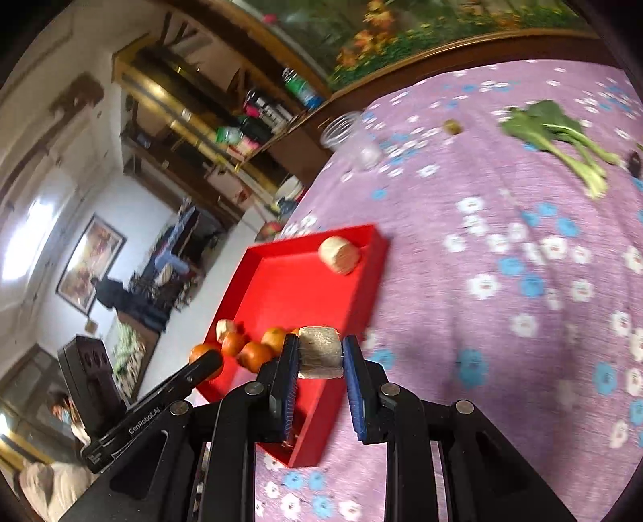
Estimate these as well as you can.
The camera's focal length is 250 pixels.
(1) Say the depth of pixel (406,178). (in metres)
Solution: It's 0.292 m away.
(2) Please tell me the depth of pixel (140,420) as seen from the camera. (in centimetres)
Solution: Somewhere near 11.9 cm.
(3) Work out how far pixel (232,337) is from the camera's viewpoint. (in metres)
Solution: Pixel (232,337) sits about 0.299 m away.
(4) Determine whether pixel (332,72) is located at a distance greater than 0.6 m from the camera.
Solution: yes
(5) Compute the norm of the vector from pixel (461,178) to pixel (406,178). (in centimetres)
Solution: I get 8.2 cm.
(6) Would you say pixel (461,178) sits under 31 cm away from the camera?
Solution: yes
